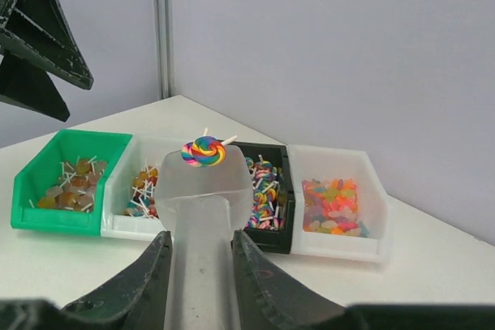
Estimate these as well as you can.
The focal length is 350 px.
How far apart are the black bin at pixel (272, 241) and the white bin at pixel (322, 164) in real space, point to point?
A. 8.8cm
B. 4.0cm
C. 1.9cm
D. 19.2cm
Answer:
D.
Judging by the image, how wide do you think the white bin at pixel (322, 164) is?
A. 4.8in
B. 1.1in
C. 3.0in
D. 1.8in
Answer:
A.
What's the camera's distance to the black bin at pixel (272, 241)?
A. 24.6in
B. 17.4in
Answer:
B.
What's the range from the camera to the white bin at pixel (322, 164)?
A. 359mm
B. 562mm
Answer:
B.
